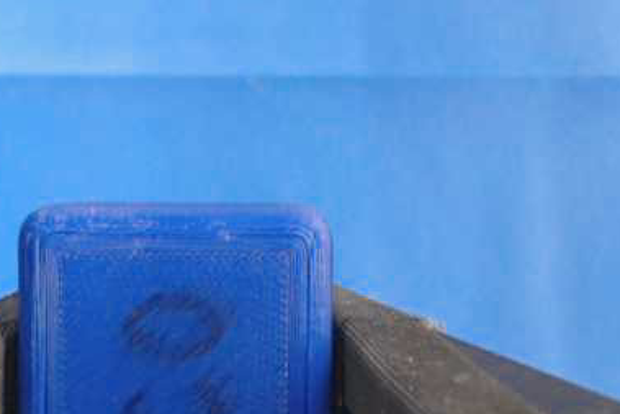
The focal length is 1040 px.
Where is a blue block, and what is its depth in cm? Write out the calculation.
Location: (177, 364)
Edges: (18, 364), (330, 367)
Span in pixels = √((330 - 18)² + (367 - 364)²) = 312 px
Real span ≈ 3.8 cm
Distance from the camera = focal length · real span / span in pixels = 1040 · 3.8 / 312 = 12.7 cm
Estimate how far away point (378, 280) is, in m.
0.31
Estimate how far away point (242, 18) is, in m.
0.31
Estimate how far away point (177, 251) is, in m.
0.12
